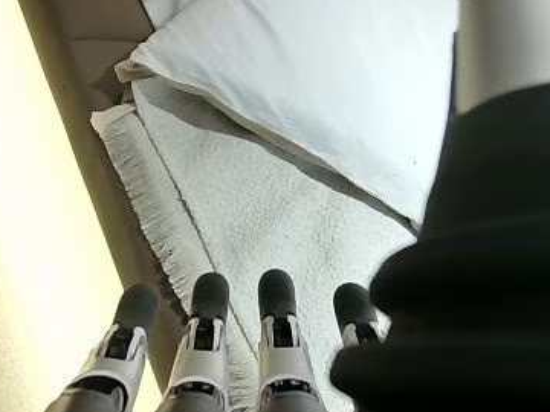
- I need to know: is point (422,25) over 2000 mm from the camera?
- no
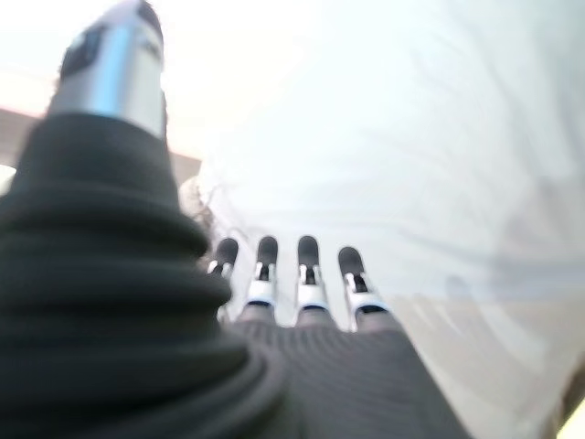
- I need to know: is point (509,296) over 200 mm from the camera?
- yes
